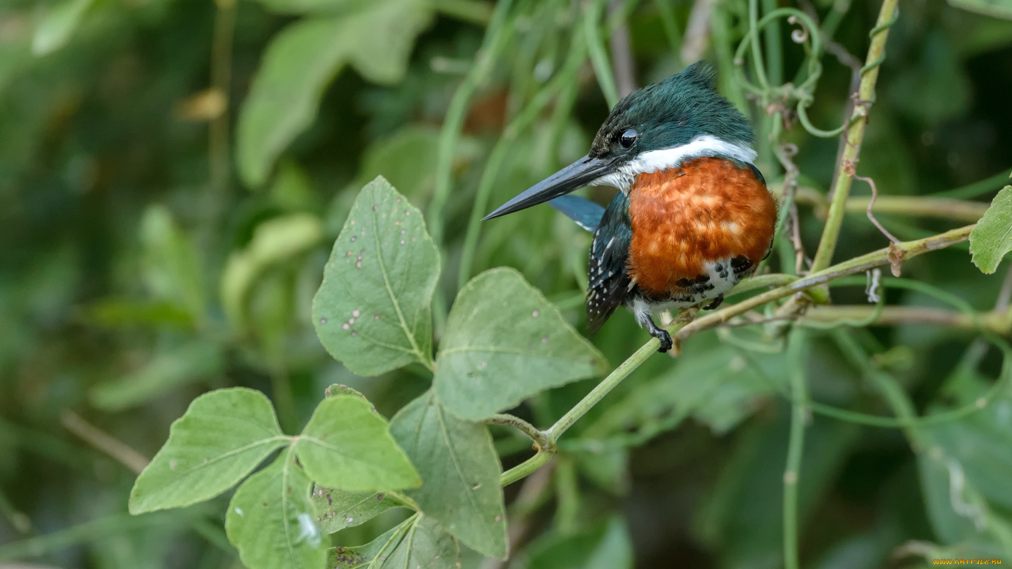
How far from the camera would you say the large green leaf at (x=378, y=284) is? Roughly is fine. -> 34 cm.
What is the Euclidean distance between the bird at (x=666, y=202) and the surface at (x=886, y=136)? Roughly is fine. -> 24 cm.
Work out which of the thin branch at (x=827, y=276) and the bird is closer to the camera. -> The thin branch.
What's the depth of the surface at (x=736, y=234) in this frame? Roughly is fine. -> 40 cm.
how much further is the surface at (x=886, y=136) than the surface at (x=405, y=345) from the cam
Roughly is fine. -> 28 cm.
